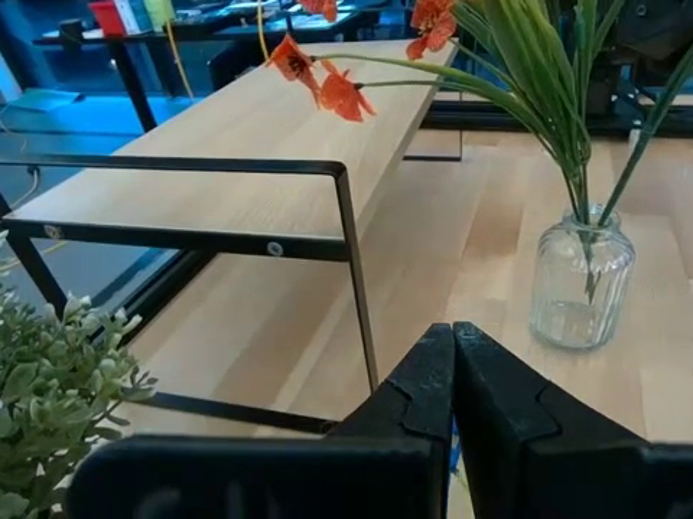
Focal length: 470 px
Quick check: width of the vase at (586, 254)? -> The vase at (586, 254): about 2.4 in.
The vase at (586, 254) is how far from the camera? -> The vase at (586, 254) sits about 11.7 in away.
